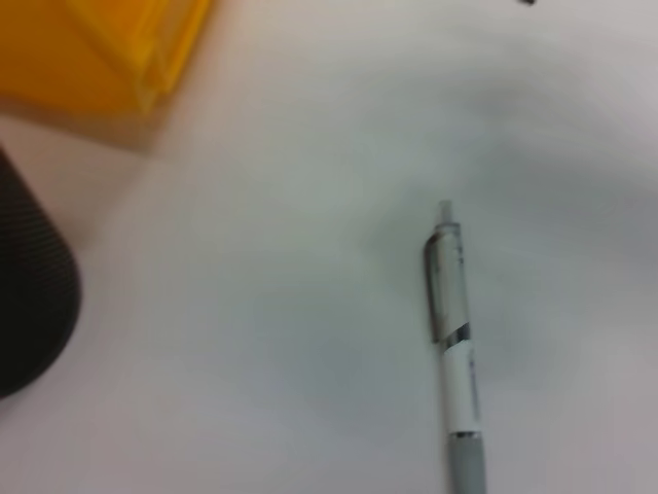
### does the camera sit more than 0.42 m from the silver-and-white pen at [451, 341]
no

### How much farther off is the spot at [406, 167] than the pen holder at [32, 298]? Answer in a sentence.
I'd say 0.078 m.

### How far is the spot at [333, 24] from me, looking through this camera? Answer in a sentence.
I'd estimate 0.311 m.

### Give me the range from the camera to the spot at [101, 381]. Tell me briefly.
Estimated at 0.234 m.

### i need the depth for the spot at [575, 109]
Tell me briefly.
0.302 m or so.

